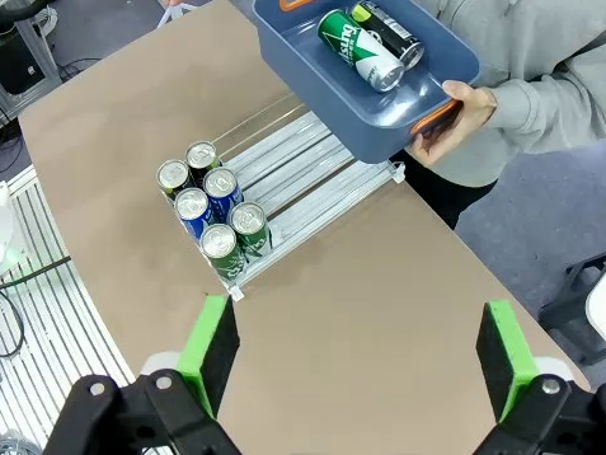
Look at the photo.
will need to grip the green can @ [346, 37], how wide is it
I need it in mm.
I'd say 50mm.
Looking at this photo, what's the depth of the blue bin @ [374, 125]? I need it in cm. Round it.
Depth: 50cm.
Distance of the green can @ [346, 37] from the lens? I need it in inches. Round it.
About 24in from the camera.
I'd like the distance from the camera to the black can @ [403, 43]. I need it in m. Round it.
The camera is 0.60m from the black can @ [403, 43].
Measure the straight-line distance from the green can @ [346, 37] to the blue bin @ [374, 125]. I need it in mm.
Close to 167mm.
